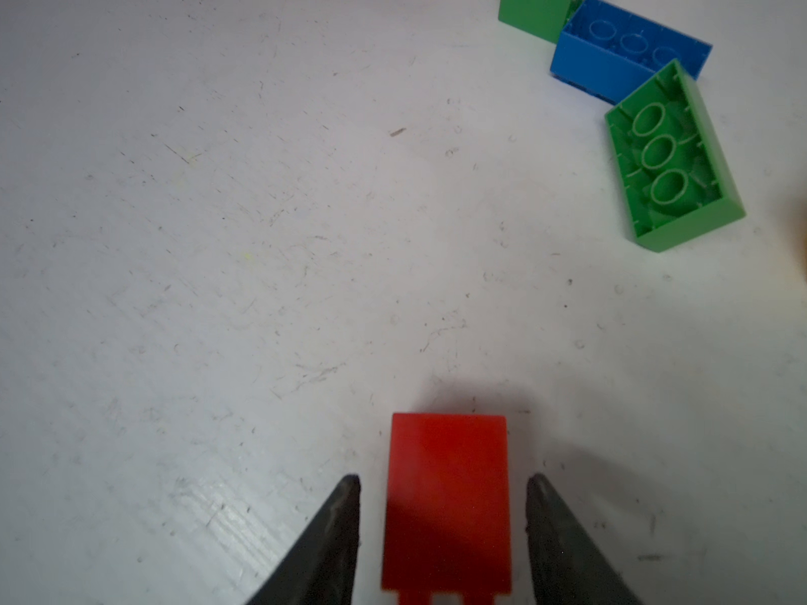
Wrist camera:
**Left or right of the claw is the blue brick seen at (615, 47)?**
right

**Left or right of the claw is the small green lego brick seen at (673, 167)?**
right

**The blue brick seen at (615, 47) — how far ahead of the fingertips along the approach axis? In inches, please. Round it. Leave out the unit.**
5

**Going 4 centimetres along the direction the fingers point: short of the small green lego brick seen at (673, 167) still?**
yes

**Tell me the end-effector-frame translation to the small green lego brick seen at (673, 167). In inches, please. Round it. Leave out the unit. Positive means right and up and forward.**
[4, 3, 3]

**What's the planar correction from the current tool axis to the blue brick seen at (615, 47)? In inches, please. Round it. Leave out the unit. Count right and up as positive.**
[3, 5]

